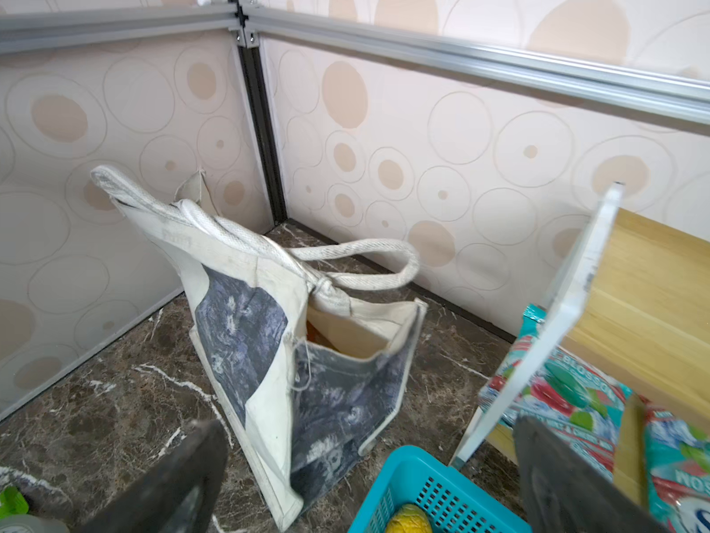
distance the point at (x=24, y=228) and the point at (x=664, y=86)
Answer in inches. Looks like 32.2 inches.
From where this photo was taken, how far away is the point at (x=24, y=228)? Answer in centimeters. Around 45.4 centimeters.
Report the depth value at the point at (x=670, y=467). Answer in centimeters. About 26.8 centimeters.
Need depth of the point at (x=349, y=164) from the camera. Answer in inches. Somewhere near 24.9 inches.
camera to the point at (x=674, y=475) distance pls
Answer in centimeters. Somewhere near 26.4 centimeters.
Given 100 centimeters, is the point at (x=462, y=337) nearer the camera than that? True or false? true
